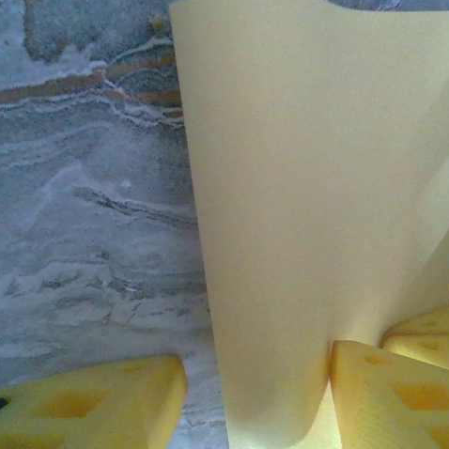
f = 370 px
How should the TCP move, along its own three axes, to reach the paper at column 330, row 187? right 0.7 inches / up 1.7 inches / forward 0.4 inches
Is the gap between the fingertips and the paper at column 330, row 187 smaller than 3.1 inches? yes
